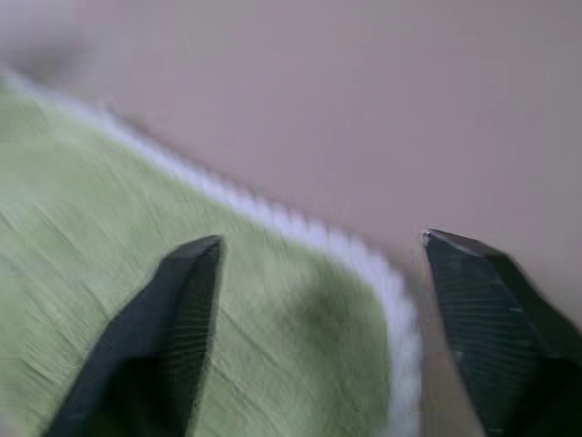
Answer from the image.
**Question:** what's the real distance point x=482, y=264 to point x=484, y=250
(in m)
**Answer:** 0.006 m

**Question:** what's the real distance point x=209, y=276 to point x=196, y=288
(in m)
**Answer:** 0.010 m

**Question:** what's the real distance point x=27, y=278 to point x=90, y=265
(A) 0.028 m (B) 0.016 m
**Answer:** A

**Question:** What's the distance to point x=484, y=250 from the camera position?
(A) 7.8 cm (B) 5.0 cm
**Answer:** A

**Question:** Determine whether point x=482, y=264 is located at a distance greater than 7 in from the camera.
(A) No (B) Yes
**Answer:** A

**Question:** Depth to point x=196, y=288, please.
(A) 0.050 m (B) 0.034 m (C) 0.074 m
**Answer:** C

